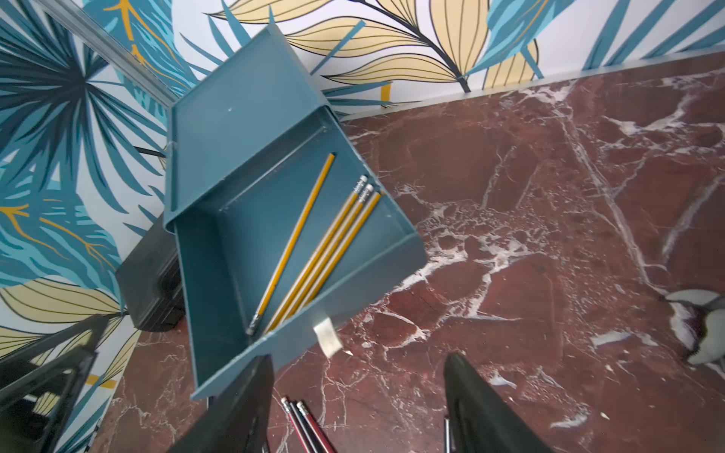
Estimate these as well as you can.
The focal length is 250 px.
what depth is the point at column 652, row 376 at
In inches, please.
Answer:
9.2 inches.
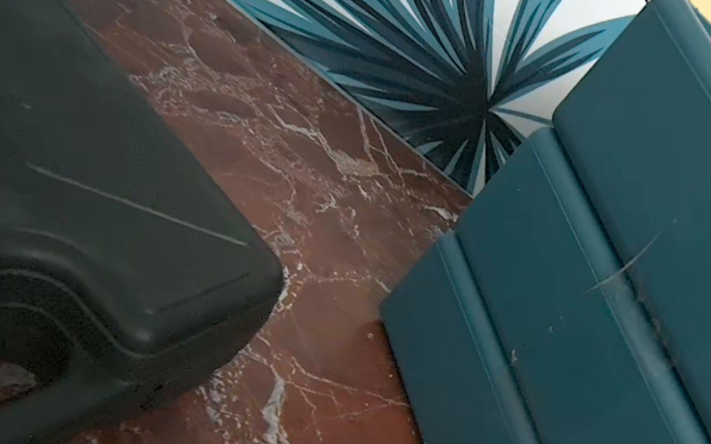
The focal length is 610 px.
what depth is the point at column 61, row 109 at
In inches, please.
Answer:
10.5 inches.
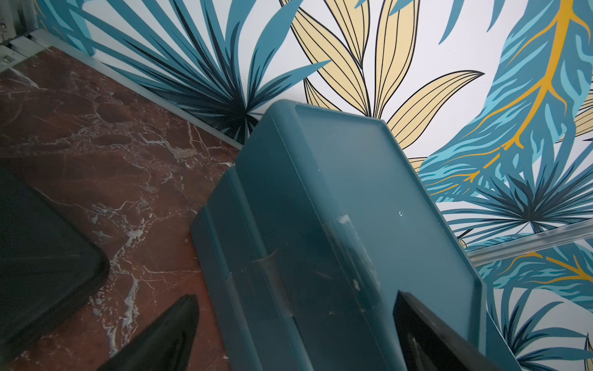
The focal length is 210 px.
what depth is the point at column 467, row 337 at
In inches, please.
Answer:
5.9 inches.
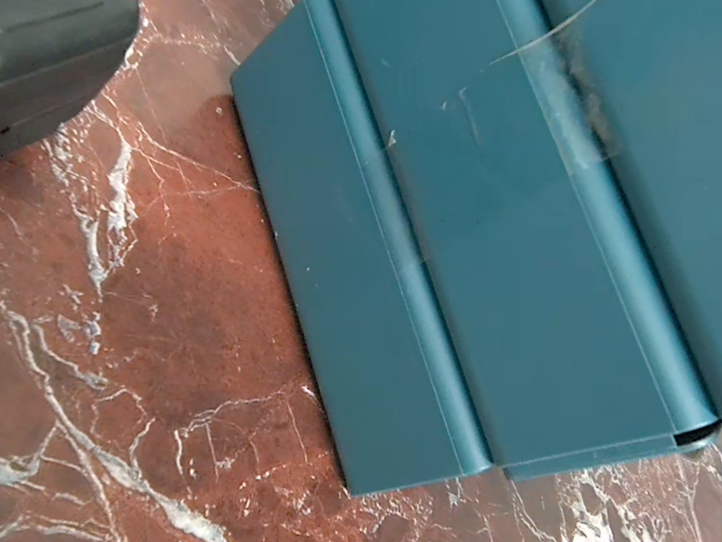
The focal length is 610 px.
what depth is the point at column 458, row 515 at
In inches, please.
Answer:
13.1 inches.
